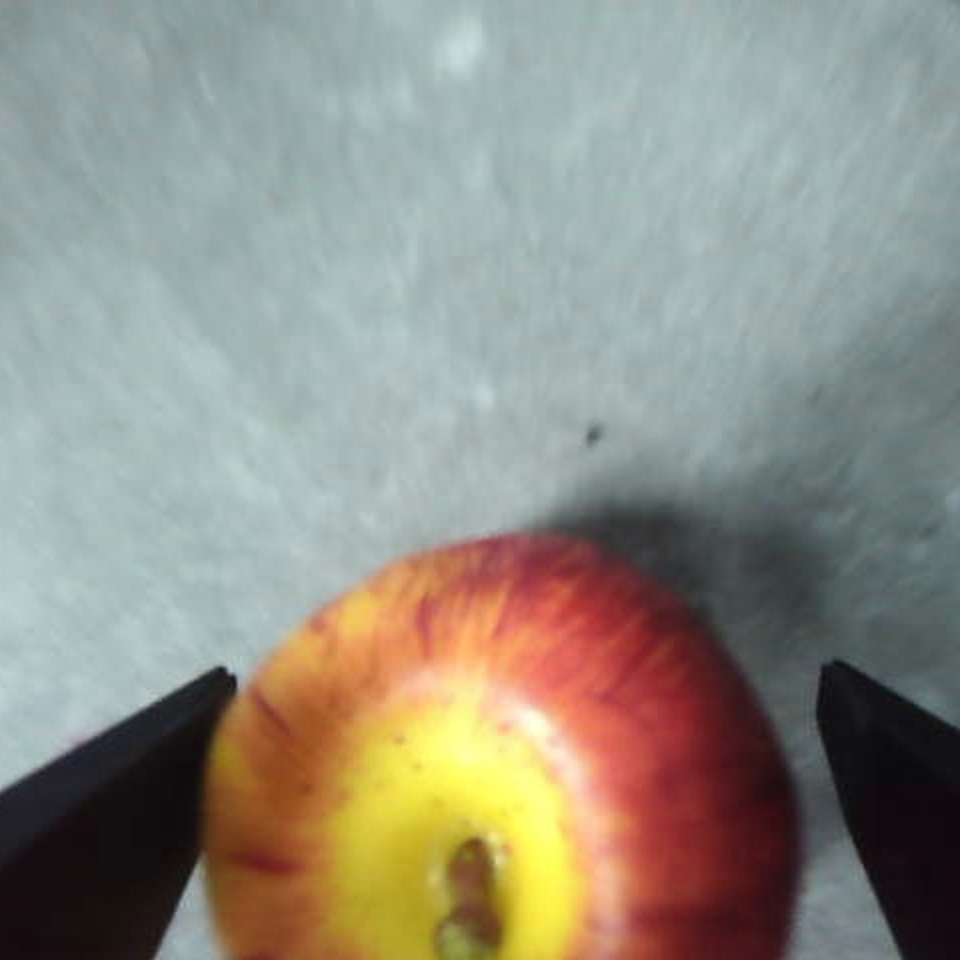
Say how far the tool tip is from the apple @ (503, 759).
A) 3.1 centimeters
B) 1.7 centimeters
A
